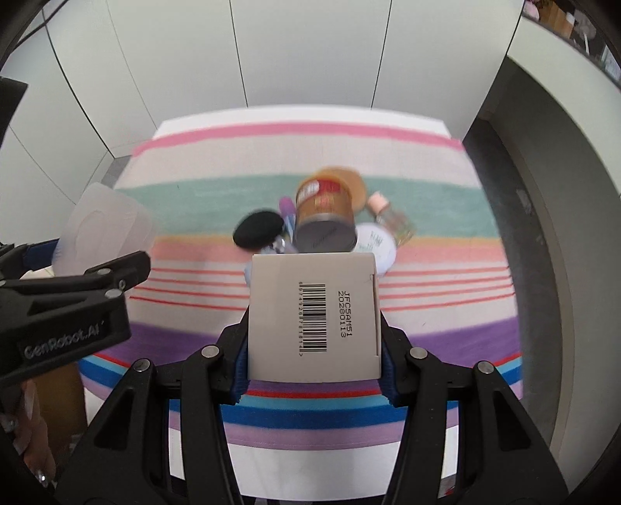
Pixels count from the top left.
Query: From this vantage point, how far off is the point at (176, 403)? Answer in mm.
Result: Somewhere near 174 mm.
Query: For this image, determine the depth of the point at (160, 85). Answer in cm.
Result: I'd say 63.1 cm.
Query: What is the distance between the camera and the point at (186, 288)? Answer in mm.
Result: The camera is 226 mm from the point at (186, 288).
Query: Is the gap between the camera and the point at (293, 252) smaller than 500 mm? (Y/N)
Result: Y
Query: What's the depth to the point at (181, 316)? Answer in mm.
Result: About 213 mm from the camera.
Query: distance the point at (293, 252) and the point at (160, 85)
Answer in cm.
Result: It comes to 93.5 cm.
